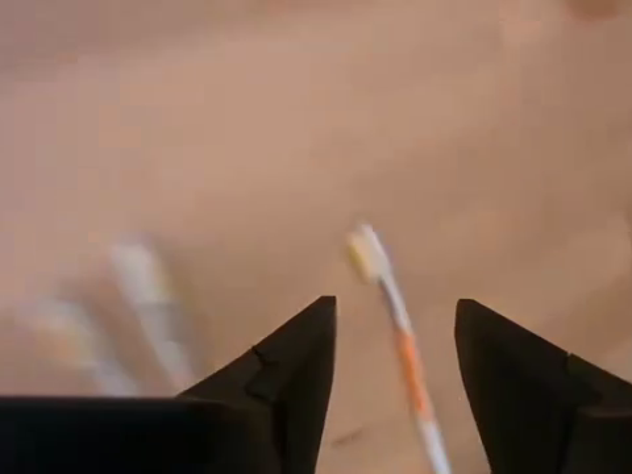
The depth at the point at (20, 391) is 22.2 centimetres.
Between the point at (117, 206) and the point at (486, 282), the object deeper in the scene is the point at (486, 282).
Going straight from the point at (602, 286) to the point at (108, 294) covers 33.4 centimetres.
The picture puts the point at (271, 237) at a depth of 25.1 centimetres.
